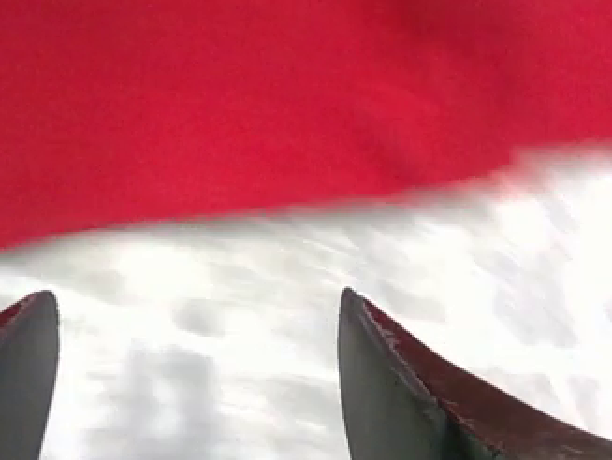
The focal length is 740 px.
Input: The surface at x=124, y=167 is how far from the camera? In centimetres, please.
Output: Roughly 22.1 cm.
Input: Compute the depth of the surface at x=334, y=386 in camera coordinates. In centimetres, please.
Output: Around 26.3 cm.
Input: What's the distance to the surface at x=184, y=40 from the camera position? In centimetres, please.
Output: The surface at x=184, y=40 sits about 21.9 cm away.
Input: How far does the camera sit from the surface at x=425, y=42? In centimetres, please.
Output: Around 24.5 cm.
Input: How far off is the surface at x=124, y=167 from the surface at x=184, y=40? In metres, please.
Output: I get 0.043 m.
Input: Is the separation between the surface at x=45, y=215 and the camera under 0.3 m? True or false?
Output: True.
